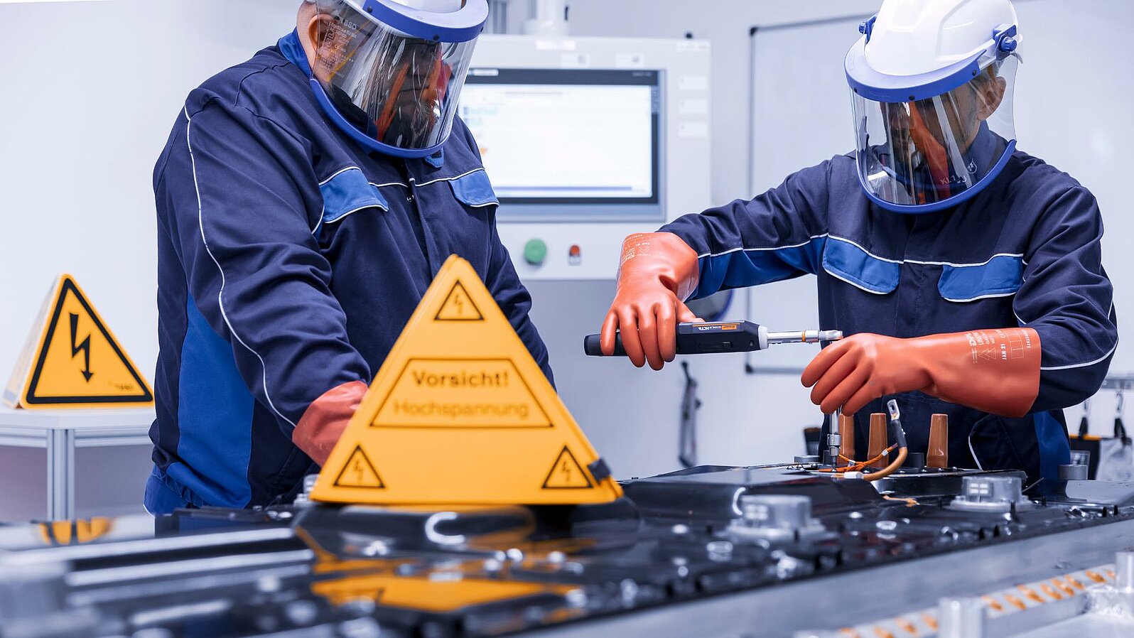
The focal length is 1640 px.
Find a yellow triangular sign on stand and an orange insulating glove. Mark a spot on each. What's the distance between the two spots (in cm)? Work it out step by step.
Yellow triangular sign on stand: at (462, 417), depth ≈ 160.5 cm
Orange insulating glove: at (931, 371), depth ≈ 221.4 cm
Offset across the image ≈ 59.5 cm
Depth offset = 221.4 - 160.5 = 60.9 cm
Total distance = √(offset across the image² + depth offset²) = √(59.5² + 60.9²) = 85.1 cm
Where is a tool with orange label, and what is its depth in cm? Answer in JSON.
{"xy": [724, 337], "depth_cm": 217.9}
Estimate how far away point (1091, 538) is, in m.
1.84
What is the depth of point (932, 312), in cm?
260.9
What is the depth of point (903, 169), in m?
2.60
